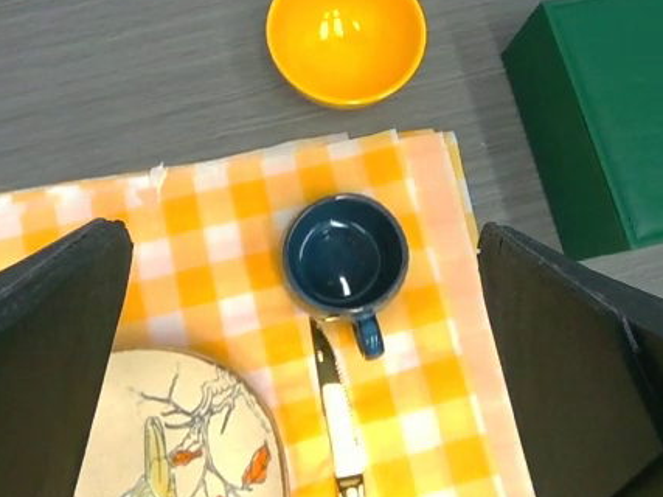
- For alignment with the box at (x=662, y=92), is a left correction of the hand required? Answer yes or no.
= No
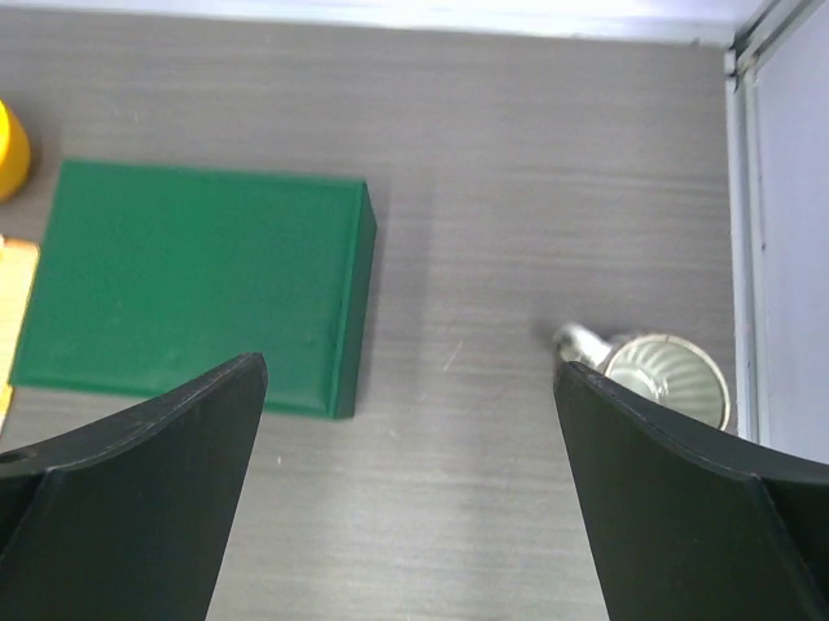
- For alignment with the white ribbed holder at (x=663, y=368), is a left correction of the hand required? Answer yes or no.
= No
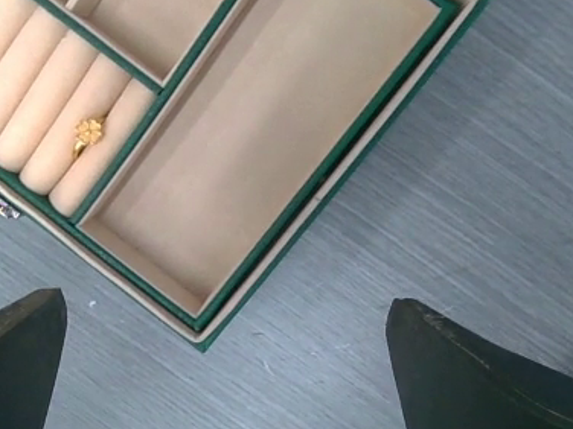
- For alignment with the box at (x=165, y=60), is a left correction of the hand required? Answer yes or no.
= Yes
